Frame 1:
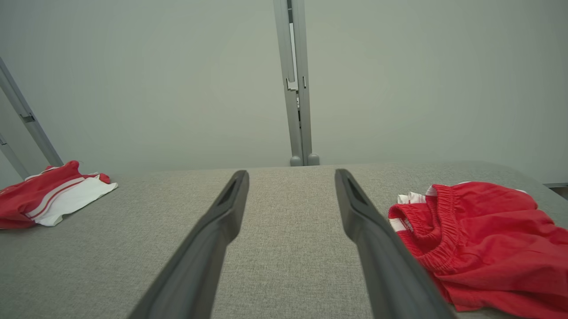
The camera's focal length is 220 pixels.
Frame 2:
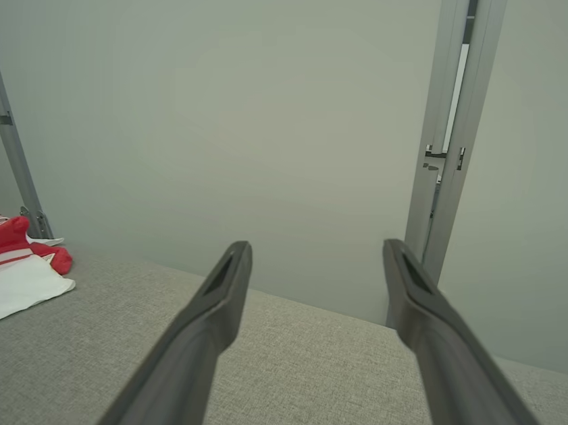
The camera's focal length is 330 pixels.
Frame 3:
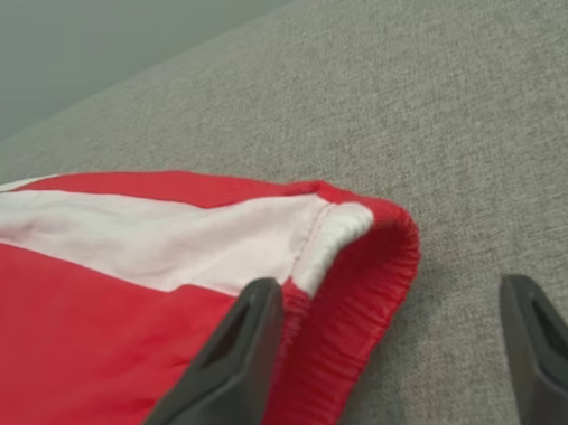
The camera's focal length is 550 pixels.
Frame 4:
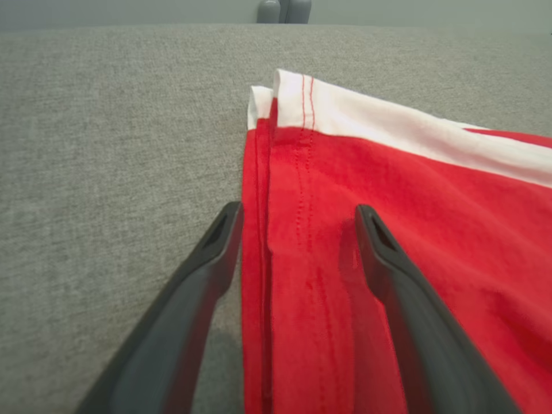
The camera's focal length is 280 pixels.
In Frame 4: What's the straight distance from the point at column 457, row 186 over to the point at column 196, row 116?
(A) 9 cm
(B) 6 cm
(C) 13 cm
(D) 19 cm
C
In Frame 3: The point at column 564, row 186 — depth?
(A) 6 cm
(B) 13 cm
B
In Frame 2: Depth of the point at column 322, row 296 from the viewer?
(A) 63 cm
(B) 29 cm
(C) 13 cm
A
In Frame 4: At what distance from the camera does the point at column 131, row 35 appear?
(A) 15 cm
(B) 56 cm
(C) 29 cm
A
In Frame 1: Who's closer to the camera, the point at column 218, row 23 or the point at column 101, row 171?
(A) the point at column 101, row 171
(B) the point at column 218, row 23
B
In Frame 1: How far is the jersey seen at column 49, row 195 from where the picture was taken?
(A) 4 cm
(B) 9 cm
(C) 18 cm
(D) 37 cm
D
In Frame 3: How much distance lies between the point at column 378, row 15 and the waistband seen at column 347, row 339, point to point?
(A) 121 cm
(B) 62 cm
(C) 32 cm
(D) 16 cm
D
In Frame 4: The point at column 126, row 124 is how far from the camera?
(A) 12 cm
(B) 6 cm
A
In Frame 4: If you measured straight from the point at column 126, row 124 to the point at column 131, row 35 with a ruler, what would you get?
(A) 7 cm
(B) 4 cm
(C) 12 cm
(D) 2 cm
A
